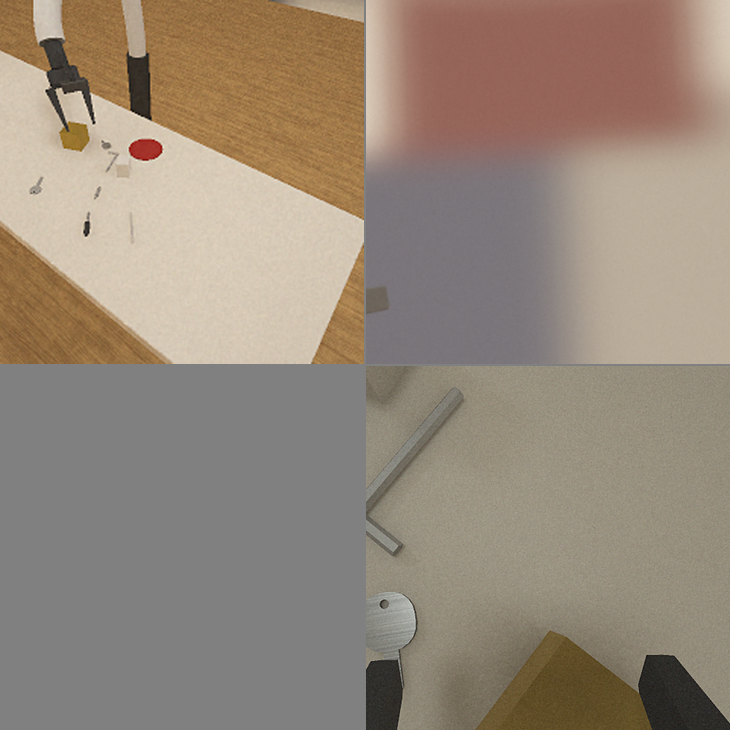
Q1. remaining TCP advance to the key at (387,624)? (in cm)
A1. 6.0 cm

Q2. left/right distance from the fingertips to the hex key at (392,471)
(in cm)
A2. 4.9 cm to the left

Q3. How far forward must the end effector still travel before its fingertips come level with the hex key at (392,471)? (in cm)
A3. 10.1 cm

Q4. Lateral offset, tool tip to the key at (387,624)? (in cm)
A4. 5.1 cm to the left

